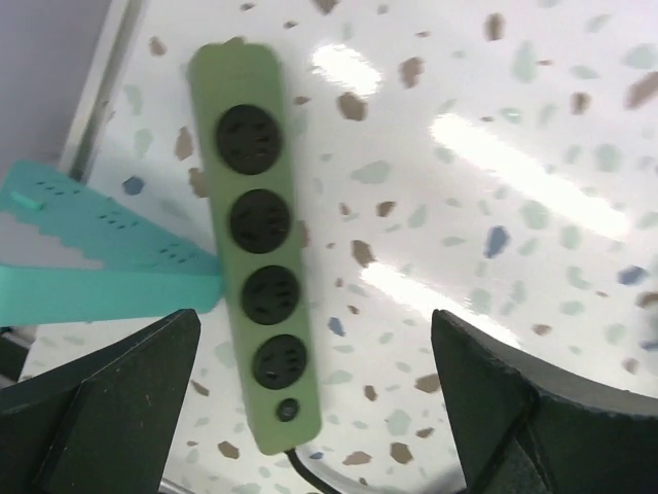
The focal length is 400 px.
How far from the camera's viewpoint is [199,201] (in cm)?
26.3

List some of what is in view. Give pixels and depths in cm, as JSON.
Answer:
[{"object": "green strip", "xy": [256, 237], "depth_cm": 22.1}, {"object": "teal strip", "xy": [102, 256], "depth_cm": 20.4}]

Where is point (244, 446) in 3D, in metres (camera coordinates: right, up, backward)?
(-0.072, -0.155, -0.315)

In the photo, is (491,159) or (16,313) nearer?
(16,313)

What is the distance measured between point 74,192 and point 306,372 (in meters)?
0.182

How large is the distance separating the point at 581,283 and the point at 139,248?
0.897 feet

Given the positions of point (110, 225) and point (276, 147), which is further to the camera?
point (110, 225)

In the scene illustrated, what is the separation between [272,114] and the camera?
0.689 ft

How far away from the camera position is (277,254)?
0.230 metres

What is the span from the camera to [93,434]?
3.20 inches

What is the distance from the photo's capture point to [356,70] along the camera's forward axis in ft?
0.766

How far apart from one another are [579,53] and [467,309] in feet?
0.536

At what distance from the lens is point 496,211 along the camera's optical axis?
24.8cm

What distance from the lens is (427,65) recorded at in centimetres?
22.9

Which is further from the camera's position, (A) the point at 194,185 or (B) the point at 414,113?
(A) the point at 194,185

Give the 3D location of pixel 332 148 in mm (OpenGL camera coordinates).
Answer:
(-2, 62, -247)

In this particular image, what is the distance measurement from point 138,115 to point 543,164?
252 millimetres

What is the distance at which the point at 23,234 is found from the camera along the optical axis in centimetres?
18.8
